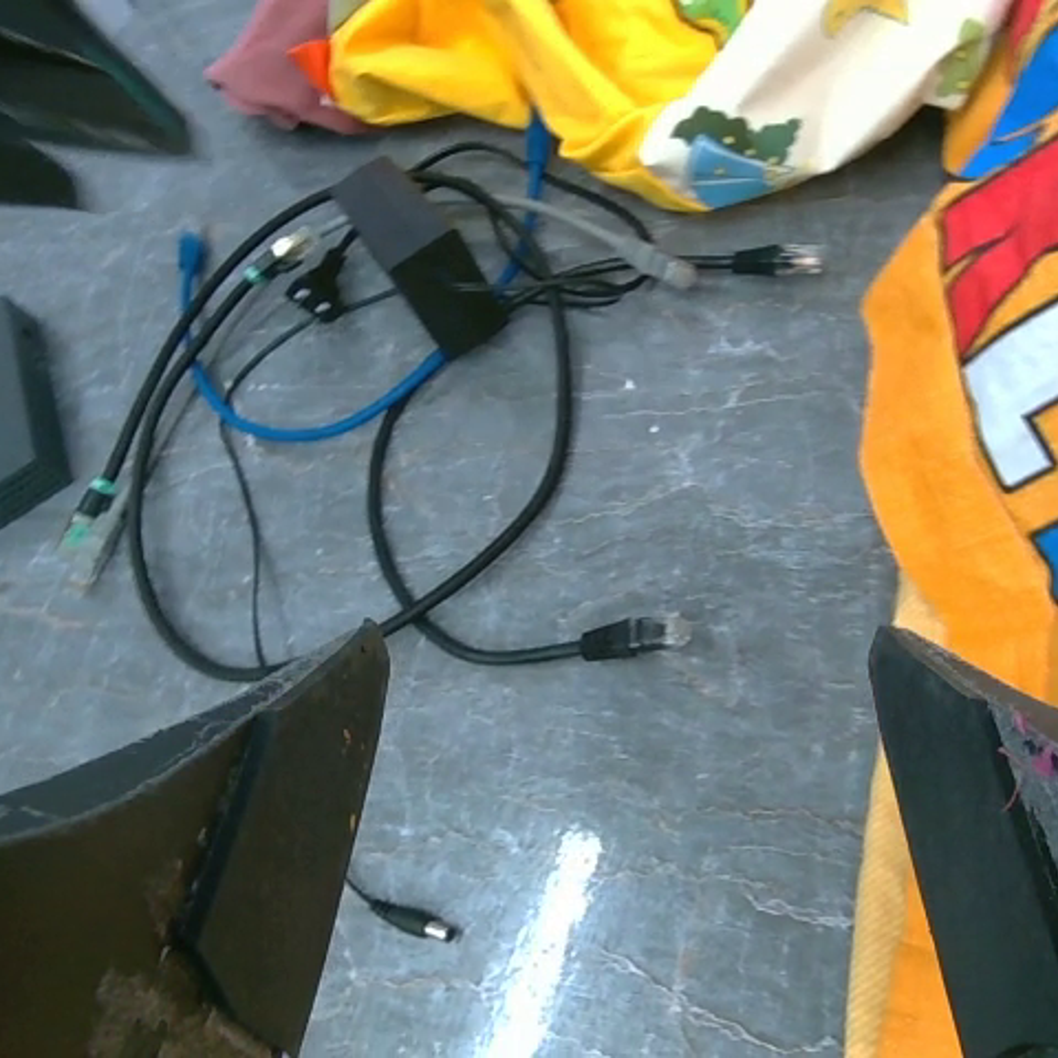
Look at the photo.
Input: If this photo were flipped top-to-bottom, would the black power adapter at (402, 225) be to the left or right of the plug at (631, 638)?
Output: left
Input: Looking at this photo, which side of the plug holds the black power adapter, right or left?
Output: left
